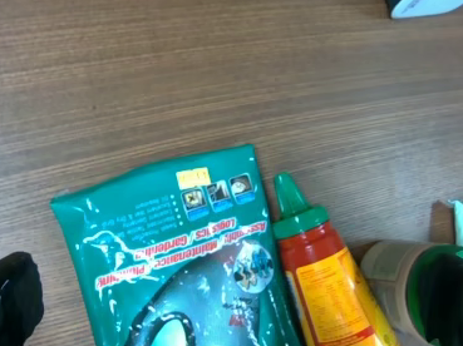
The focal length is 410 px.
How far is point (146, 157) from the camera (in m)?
0.289
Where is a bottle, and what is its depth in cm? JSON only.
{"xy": [344, 322], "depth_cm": 25.5}
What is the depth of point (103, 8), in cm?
29.9
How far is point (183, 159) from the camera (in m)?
0.281
